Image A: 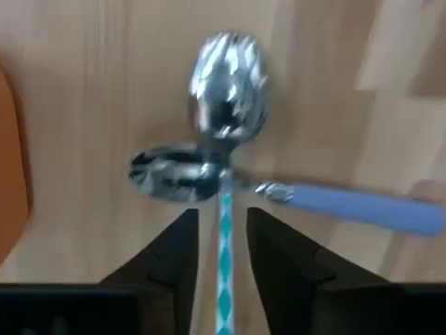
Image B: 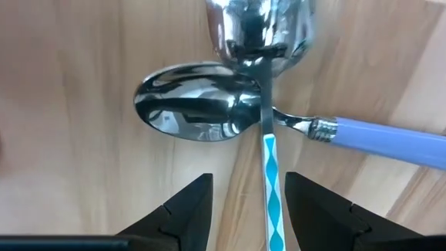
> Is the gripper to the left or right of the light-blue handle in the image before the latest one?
left
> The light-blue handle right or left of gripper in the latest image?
right
